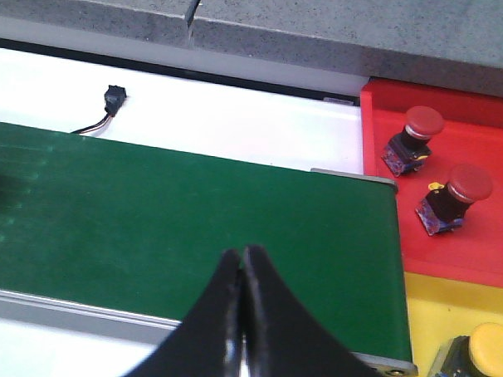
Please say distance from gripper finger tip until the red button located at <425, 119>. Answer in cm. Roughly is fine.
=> 35 cm in a straight line.
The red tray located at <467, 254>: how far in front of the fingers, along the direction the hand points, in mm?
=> Something like 249 mm.
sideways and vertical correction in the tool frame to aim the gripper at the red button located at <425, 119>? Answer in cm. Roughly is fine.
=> To center the red button located at <425, 119> on the tool axis, the gripper moves 18 cm to the right and 3 cm down.
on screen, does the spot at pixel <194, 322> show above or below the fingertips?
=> In the picture, the spot at pixel <194, 322> is below the fingertips.
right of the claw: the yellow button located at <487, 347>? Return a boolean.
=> true
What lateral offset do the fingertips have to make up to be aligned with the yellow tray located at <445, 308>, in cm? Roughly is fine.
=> About 18 cm to the right.
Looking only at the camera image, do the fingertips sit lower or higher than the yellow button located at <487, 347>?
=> The fingertips are higher in the camera image.
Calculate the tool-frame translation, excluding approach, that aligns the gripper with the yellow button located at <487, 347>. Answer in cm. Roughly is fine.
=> It's 16 cm to the right and 14 cm down.
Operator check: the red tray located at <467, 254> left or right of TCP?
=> Right.
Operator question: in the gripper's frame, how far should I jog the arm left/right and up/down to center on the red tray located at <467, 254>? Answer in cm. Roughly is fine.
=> In the end effector's frame, pointing the fingers straight at the red tray located at <467, 254> calls for a shift of 22 cm to the right and 15 cm down.
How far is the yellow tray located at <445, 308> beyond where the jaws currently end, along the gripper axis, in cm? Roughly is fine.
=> About 20 cm, forward only.
